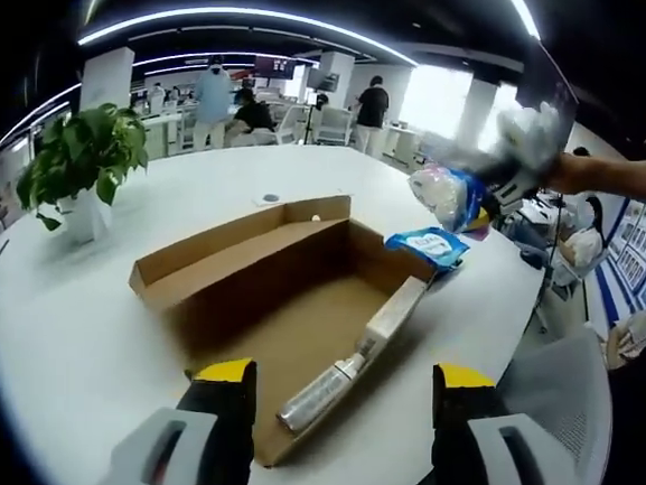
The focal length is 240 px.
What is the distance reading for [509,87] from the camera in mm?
2439

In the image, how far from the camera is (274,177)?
690mm

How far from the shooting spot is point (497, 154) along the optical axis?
229mm

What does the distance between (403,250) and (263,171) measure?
568 mm

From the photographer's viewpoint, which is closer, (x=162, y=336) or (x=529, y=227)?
(x=162, y=336)

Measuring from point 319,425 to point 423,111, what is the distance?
16.687 feet

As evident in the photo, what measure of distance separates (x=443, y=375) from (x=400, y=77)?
5651 mm

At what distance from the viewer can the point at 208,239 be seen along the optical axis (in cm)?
34.3

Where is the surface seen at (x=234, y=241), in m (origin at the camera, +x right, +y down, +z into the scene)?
(-0.149, -0.003, 0.377)

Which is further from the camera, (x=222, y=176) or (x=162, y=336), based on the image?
(x=222, y=176)

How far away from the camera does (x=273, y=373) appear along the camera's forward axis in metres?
0.223

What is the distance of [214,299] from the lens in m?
0.216

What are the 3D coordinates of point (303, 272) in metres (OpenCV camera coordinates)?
(-0.026, 0.041, 0.322)

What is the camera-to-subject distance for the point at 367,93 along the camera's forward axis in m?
2.866

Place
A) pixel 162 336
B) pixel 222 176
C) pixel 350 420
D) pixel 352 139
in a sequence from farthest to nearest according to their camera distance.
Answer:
pixel 352 139 → pixel 222 176 → pixel 162 336 → pixel 350 420

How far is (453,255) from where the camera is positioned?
1.312 feet

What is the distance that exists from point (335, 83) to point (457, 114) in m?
2.353

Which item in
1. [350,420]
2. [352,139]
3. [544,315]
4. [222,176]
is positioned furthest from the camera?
[352,139]

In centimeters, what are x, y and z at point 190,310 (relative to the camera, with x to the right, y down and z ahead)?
(-12.9, 6.3, 19.5)

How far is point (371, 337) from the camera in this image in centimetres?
22.3

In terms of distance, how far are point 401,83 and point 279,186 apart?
16.761ft

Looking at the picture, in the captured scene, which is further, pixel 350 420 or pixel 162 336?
pixel 162 336

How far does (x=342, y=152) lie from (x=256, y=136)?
1.832m
